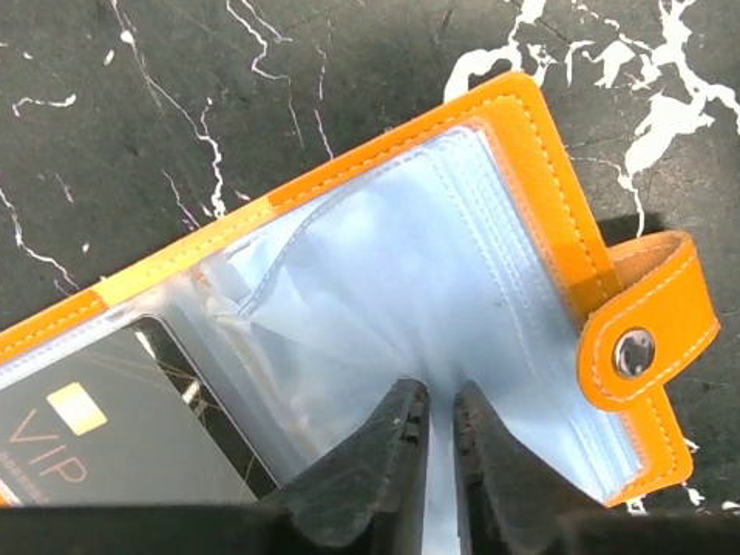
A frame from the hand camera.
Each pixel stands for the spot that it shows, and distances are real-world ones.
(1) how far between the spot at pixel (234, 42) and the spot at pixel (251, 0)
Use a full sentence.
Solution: As the crow flies, the spot at pixel (234, 42) to the spot at pixel (251, 0) is 0.8 cm.
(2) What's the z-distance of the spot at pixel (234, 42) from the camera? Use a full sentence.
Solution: The depth of the spot at pixel (234, 42) is 13.4 cm.
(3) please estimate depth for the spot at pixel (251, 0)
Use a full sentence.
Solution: The range from the camera to the spot at pixel (251, 0) is 13.2 cm.
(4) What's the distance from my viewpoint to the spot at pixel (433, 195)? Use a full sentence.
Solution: The z-distance from the camera to the spot at pixel (433, 195) is 13.3 cm.
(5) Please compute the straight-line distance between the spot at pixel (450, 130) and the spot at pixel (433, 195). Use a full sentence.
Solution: The vector from the spot at pixel (450, 130) to the spot at pixel (433, 195) has a length of 1.3 cm.
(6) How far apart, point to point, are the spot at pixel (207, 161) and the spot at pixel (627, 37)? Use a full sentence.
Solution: The distance separating the spot at pixel (207, 161) and the spot at pixel (627, 37) is roughly 8.7 cm.
